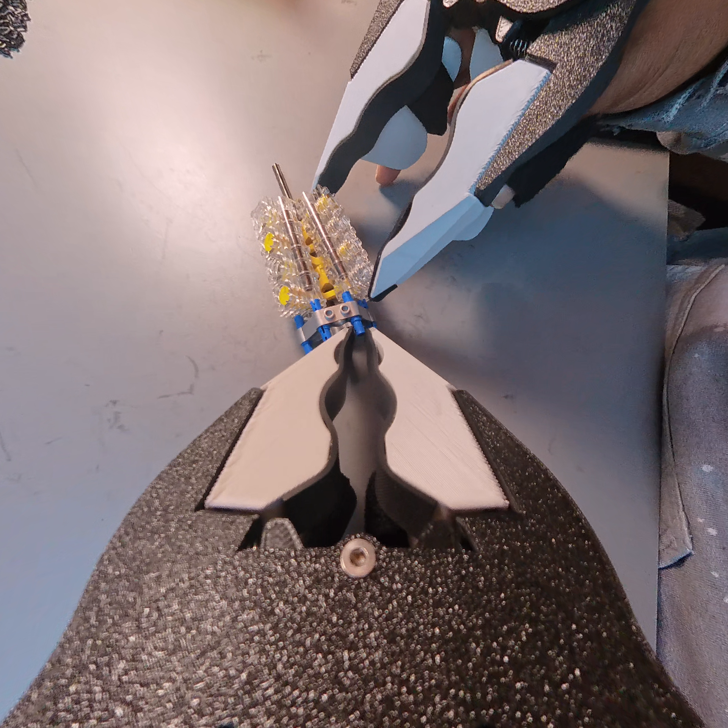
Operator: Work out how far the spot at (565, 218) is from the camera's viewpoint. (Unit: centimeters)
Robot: 21.2 cm
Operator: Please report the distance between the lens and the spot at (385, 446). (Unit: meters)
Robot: 0.078 m
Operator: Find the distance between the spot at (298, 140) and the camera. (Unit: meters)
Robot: 0.206 m
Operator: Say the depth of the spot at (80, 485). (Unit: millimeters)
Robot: 139 mm
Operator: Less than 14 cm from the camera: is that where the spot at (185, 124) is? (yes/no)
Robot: no
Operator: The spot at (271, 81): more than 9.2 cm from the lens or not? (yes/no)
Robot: yes
